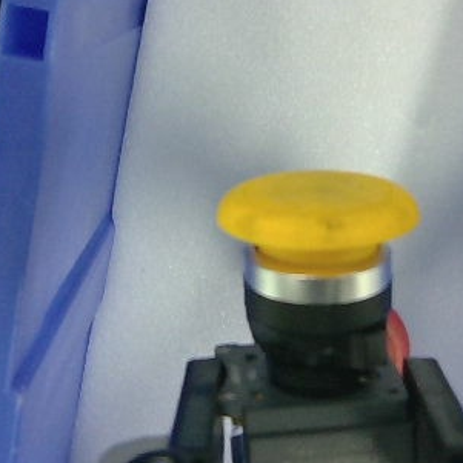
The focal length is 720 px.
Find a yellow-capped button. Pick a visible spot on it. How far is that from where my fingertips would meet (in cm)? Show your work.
Where the fingertips would meet: at (311, 400), depth ≈ 16.0 cm
Yellow-capped button: at (322, 223), depth ≈ 14.6 cm
Forward = object depth − fingertip depth = 14.6 − 16.0 = -1.4 cm
Right of the fingertips ≈ 0.1 cm
Down from the fingertips ≈ -4.1 cm
Straight-line distance = √(forward² + right² + down²) = √((-1.4)² + 0.1² + (-4.1)²) = 4.3 cm
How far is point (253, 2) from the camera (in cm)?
24.6
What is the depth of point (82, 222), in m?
0.209
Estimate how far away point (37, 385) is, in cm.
17.6
